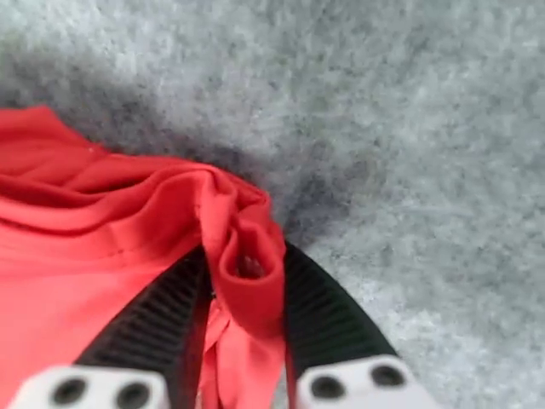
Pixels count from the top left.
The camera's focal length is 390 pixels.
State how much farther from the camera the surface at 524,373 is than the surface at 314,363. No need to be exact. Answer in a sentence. The difference in camera distance, the surface at 524,373 minus the surface at 314,363, is 3cm.
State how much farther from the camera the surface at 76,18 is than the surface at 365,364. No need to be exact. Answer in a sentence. The difference in camera distance, the surface at 76,18 minus the surface at 365,364, is 2cm.
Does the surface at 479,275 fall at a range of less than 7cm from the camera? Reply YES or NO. NO
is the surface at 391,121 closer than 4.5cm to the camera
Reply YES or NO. NO
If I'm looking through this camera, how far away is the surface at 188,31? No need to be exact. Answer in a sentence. The picture puts the surface at 188,31 at a depth of 10cm.
